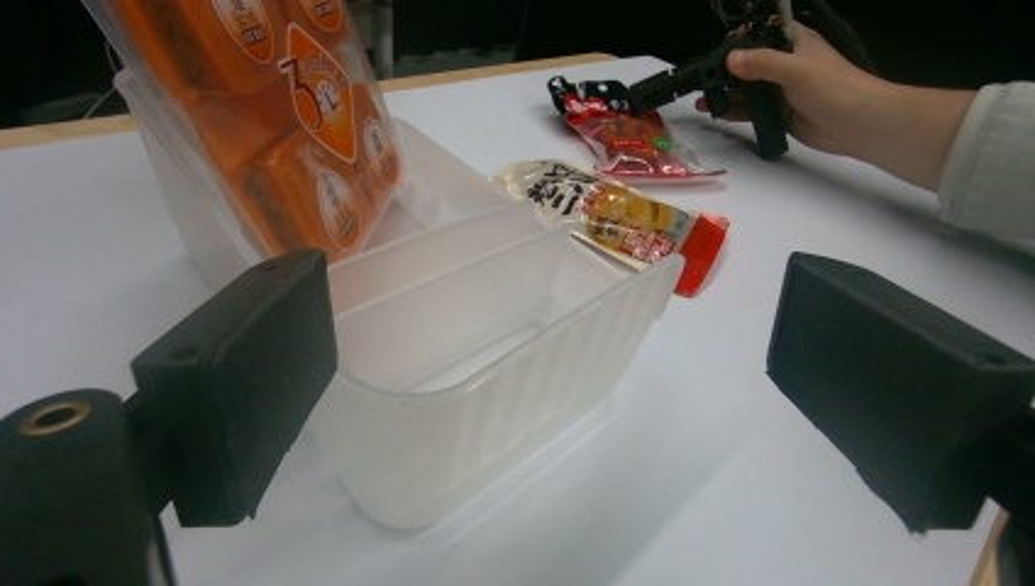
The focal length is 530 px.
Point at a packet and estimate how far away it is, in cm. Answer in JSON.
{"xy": [633, 225], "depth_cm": 34.6}
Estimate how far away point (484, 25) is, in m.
2.568
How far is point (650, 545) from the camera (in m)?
0.199
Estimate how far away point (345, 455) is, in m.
0.156
